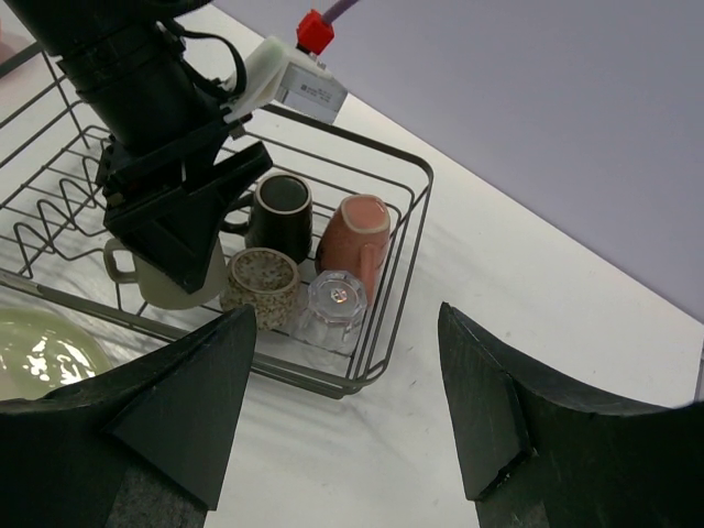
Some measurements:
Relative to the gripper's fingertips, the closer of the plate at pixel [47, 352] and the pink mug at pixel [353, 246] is the pink mug.
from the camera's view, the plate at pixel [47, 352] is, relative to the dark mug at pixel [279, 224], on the left.
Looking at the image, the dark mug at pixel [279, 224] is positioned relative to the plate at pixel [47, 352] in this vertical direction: up.
